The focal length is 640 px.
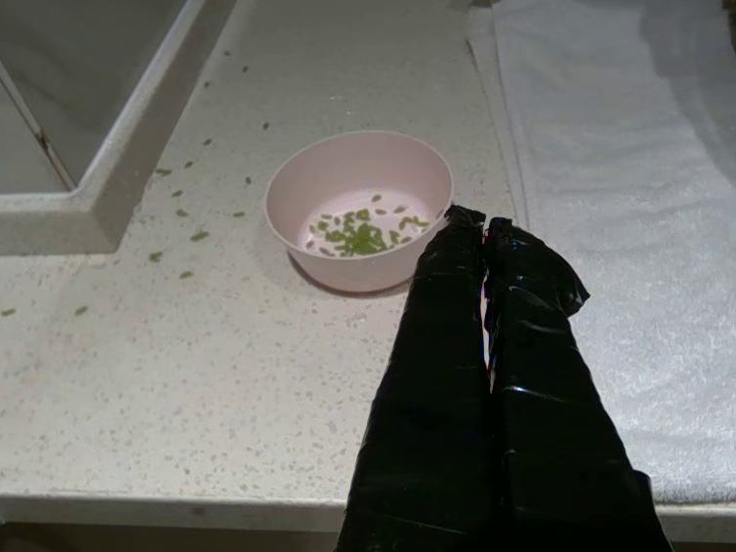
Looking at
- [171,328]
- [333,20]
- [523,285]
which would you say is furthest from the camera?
[333,20]

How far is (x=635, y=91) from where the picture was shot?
51.5 centimetres

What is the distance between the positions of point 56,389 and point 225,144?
24.1cm

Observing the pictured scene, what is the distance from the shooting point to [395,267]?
15.24 inches

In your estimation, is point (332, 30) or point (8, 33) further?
point (332, 30)

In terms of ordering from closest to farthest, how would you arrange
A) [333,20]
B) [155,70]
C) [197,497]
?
[197,497]
[155,70]
[333,20]

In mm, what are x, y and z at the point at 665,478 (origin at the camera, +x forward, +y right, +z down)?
(297, 144, 98)

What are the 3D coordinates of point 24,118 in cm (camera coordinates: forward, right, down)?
(40.9, -20.9, -9.6)

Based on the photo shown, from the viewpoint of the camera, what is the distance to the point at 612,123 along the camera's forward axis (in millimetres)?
491

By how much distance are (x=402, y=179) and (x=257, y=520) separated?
9.76 inches

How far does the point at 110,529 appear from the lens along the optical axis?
0.42 meters

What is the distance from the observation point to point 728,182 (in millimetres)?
431

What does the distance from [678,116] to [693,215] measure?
0.11 metres

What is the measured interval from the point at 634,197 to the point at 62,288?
1.301 ft

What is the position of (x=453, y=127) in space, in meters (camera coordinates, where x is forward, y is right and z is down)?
(0.520, 0.070, -0.120)

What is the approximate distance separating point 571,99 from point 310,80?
0.766ft

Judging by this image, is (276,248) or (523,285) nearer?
(523,285)

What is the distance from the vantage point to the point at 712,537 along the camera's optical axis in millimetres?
309

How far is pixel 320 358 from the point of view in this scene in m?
0.38

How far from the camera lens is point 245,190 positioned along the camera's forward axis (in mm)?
498

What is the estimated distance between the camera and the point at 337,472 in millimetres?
333

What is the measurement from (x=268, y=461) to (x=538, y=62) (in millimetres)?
409

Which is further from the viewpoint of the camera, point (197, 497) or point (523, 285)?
point (197, 497)
